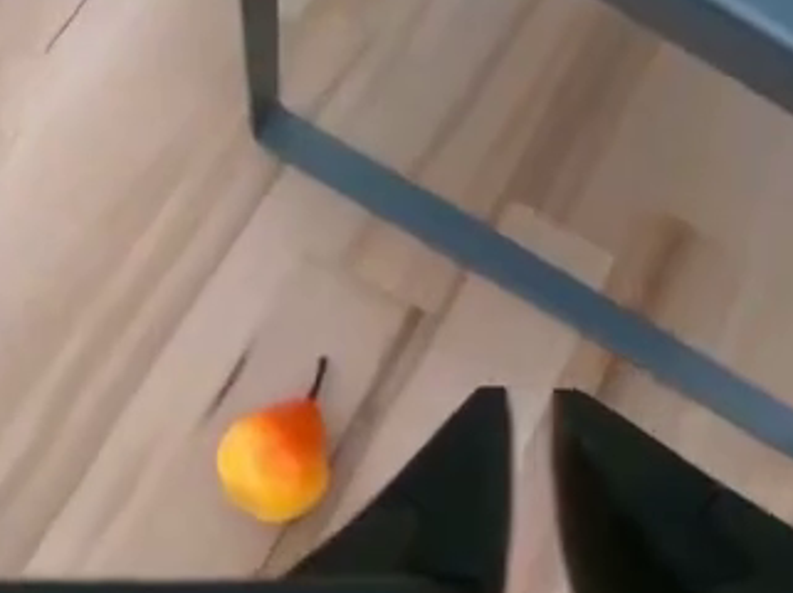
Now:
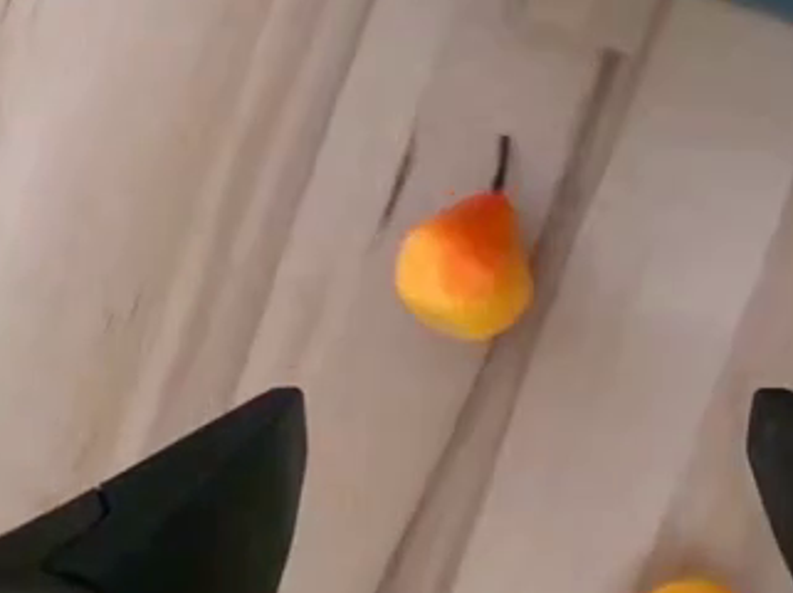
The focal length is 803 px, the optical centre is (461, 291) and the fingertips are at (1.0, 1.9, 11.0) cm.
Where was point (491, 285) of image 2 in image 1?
[297, 476]
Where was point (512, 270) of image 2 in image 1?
[315, 466]
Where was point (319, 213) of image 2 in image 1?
[157, 393]
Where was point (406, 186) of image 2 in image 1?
[236, 383]
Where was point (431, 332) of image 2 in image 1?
[236, 510]
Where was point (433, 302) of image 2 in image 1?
[246, 484]
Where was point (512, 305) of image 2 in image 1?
[309, 496]
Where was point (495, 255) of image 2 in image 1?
[304, 451]
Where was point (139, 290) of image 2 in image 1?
out of view
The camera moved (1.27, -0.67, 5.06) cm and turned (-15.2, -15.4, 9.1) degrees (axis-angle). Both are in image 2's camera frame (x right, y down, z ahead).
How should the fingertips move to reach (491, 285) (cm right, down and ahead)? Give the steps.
Match in image 1: (297, 476)
Lens distortion: small
With the camera's turn undone = (297, 476) rotated by (15.2, 15.4, -9.1) degrees = (530, 264)
Shift in x = 530 - 491 = 39 px
Pixels from centre = 530 - 461 = 69 px
Depth = (focal length × move right - pixels from centre × move ahead) / shift = (803 × 1.27 - 69 × 5.06) / 39 = (1019.81 - 349.14) / 39 = 670.67 / 39 = 17.2 cm
Right of the camera = (x - centre x) × depth / focal length = (491 - 461) × 17.2 / 803 = 0.6 cm
Down from the camera = (y - centre y) × depth / focal length = (285 - 291) × 17.2 / 803 = -0.1 cm
From the fingertips = (right, down, depth) - fingertips = (0.6, -0.1, 17.2) - (1.0, 1.9, 11.0) = (-0.4, -2.0, 6.2) cm
Between the fingers? no
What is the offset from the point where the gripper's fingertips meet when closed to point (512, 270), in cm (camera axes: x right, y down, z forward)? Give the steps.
Match in image 1: (315, 466)
Lens distortion: small
With the camera's turn undone = (315, 466) rotated by (15.2, 15.4, -9.1) degrees = (546, 252)
Shift in x = 546 - 512 = 34 px
Pixels from centre = 546 - 461 = 85 px
Depth = (focal length × move right - pixels from centre × move ahead) / shift = (803 × 1.27 - 85 × 5.06) / 34 = (1019.81 - 430.1) / 34 = 589.71 / 34 = 17.3 cm
Right of the camera = (x - centre x) × depth / focal length = (512 - 461) × 17.3 / 803 = 1.1 cm
Down from the camera = (y - centre y) × depth / focal length = (270 - 291) × 17.3 / 803 = -0.5 cm
From the fingertips = (right, down, depth) - fingertips = (1.1, -0.5, 17.3) - (1.0, 1.9, 11.0) = (0.1, -2.4, 6.3) cm
Between the fingers? no
